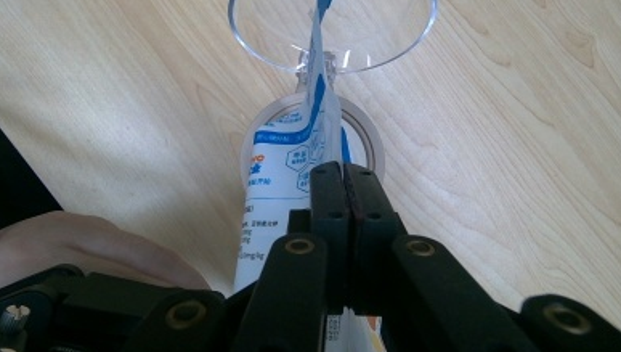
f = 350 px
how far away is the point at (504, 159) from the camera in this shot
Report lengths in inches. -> 12 inches
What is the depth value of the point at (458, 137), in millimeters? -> 291 millimeters
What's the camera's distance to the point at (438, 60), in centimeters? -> 29 centimeters
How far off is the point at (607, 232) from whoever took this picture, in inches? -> 12 inches
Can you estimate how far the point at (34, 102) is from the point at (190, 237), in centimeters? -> 16 centimeters
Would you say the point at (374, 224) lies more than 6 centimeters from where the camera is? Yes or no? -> yes
